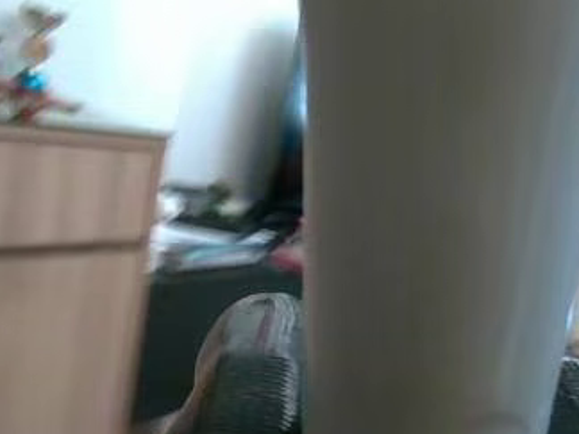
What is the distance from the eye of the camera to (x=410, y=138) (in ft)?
0.209

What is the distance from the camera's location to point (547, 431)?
2.44 inches

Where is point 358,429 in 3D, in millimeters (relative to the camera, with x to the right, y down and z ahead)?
(6, 17, 57)

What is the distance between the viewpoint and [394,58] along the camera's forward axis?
0.062m

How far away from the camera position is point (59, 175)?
1056mm

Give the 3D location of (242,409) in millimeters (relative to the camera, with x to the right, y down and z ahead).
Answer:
(-4, 18, 64)

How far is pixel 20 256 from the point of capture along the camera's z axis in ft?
3.403

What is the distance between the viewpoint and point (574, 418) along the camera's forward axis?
2.47 inches

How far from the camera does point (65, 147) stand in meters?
1.055

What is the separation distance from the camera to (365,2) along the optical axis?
2.45 inches

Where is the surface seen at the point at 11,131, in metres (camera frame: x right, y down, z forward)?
(-0.370, -0.111, 0.988)

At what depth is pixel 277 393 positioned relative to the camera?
67 millimetres
